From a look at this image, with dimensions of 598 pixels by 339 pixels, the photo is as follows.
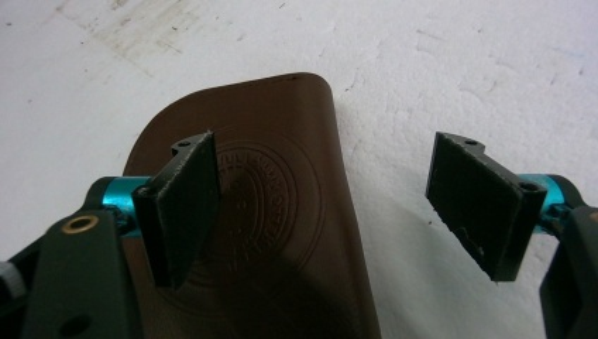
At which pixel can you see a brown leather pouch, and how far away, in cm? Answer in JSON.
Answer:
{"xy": [275, 212], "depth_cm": 10.8}

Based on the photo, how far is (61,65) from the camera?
0.734 feet

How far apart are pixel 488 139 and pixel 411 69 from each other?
0.150ft

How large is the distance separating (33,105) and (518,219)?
277 mm

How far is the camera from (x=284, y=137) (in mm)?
119

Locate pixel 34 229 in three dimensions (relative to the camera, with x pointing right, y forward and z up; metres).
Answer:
(-0.136, 0.157, -0.031)

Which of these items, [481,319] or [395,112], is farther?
[395,112]

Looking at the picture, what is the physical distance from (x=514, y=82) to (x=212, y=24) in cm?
16.9

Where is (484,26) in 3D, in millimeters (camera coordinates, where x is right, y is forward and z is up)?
(84, 138, 65)

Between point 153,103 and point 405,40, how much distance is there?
0.140 meters

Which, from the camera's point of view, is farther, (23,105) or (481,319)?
(23,105)

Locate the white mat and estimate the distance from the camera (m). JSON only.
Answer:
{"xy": [457, 85], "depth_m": 0.128}

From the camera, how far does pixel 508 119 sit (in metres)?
0.115

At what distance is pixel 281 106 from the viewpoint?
0.126 m

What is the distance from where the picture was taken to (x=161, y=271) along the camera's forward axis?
2.92 inches

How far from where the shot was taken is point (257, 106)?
0.130m

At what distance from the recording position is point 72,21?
0.251 metres

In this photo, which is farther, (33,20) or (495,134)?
(33,20)

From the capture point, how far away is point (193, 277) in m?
0.097
